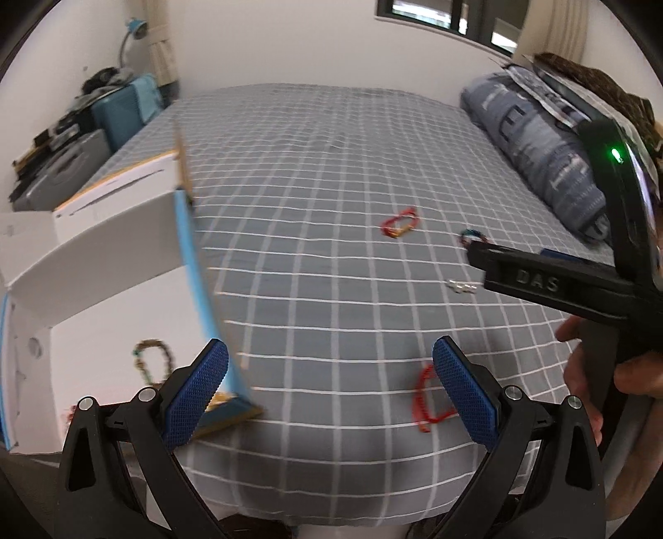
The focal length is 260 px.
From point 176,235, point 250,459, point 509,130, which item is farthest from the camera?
point 509,130

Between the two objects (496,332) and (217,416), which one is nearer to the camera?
(217,416)

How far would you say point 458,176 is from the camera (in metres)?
0.583

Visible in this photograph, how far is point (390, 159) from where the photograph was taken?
0.605 metres

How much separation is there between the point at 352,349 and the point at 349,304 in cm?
5.7

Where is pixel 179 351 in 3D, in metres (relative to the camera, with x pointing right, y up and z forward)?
(-0.173, -0.092, 0.247)

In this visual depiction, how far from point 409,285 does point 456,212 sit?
24.5 cm

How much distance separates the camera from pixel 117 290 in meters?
0.272

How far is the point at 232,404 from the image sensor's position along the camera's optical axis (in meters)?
0.147

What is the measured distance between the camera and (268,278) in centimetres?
32.2

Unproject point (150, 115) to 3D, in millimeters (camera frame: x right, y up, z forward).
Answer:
(-830, 727, 789)

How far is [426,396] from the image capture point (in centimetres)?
23.5

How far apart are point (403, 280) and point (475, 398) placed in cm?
27.1

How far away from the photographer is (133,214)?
0.221 m

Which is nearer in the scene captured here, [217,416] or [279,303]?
[217,416]

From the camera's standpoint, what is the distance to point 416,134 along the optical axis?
747 mm

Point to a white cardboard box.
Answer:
[104, 290]

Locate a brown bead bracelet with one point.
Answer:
[151,359]

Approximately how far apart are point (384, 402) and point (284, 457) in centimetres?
11.4
